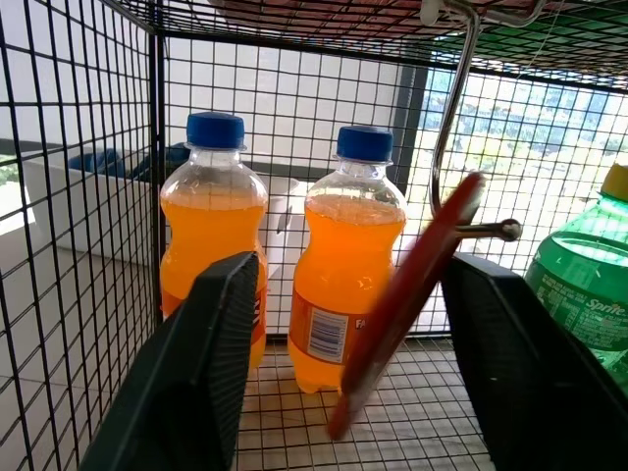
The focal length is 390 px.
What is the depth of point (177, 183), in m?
0.201
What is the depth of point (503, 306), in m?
0.068
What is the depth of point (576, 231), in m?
0.213
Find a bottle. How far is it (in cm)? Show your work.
Location: (354, 206)
Opposite edges: (329, 386), (368, 127)
Apparent span = √((368 - 329)² + (386 - 127)²) = 262 px
True span ≈ 15.1 cm
Distance = focal length · true span / apparent span = 390 · 15.1 / 262 = 22.5 cm
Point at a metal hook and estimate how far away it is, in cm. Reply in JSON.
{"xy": [513, 233], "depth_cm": 7.2}
